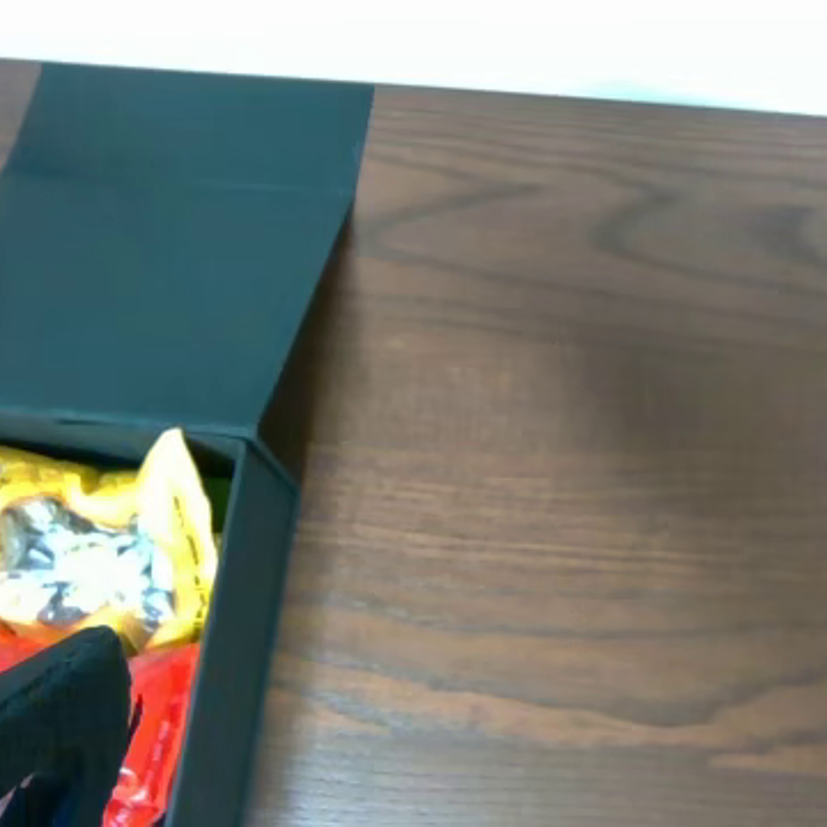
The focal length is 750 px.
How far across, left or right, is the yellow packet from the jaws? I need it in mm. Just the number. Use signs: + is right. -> -166
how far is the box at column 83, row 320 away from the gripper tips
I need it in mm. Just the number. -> 295
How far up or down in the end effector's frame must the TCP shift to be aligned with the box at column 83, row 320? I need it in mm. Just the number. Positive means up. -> -27
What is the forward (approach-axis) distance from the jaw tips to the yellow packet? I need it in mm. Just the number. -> 172
